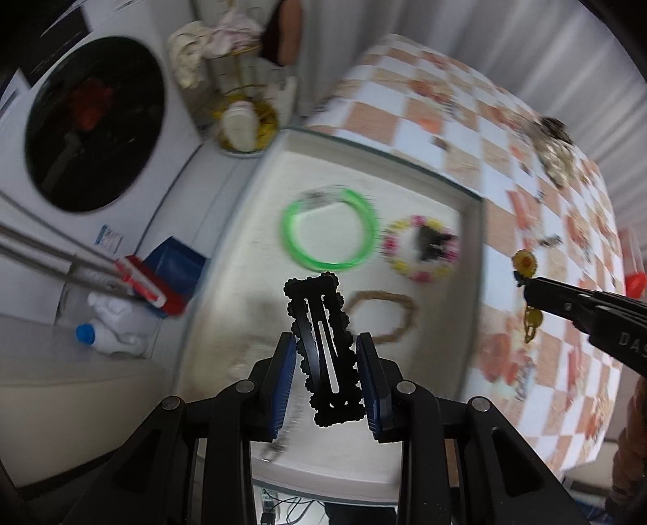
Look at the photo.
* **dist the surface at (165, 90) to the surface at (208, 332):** 81.0 cm
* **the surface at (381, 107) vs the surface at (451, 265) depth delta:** 5.3 cm
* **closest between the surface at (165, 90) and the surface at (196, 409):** the surface at (196, 409)
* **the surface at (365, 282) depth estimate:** 20.3 cm
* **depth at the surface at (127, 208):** 59.1 cm
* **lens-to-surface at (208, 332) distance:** 18.4 cm
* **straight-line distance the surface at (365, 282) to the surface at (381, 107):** 23.9 cm
